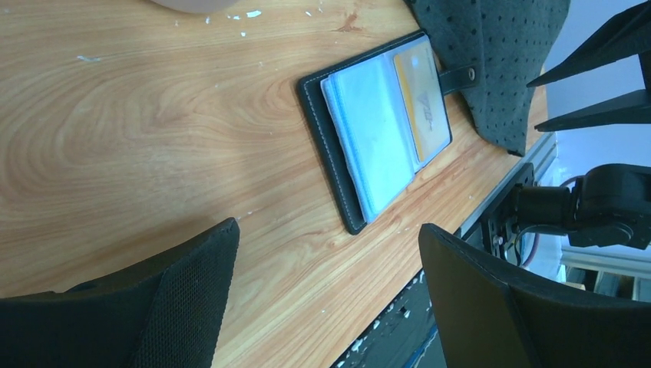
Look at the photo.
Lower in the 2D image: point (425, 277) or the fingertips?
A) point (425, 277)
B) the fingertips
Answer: A
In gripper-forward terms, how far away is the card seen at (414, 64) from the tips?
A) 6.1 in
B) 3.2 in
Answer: A
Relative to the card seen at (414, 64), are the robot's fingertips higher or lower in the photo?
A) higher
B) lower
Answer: B
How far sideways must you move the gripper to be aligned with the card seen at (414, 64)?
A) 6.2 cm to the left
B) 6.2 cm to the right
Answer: B
